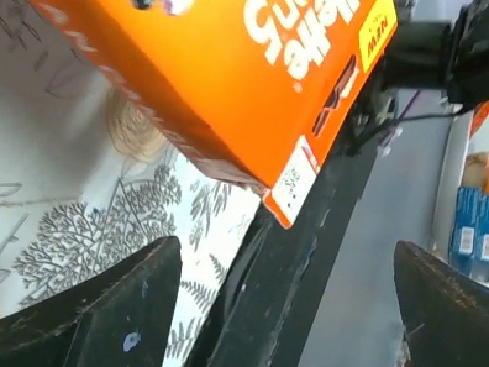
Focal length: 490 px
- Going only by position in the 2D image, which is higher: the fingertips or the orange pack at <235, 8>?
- the orange pack at <235, 8>
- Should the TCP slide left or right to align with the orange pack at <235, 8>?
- left
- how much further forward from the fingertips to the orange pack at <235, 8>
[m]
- about 0.022 m
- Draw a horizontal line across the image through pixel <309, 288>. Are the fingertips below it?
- no
